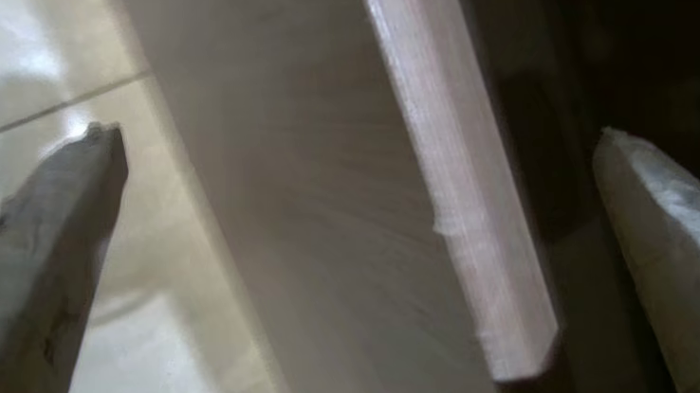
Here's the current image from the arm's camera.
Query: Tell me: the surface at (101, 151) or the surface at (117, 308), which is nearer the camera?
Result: the surface at (101, 151)
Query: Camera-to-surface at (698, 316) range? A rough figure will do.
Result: about 9 cm
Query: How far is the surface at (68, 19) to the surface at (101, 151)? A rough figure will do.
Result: about 40 cm
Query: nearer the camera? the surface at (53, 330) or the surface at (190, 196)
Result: the surface at (53, 330)
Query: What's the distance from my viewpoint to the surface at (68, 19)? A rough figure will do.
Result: about 45 cm
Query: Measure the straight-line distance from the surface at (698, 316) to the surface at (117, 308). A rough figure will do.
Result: about 48 cm
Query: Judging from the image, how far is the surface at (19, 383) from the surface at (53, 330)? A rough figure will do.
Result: about 1 cm
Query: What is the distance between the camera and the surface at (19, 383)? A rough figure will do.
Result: about 7 cm
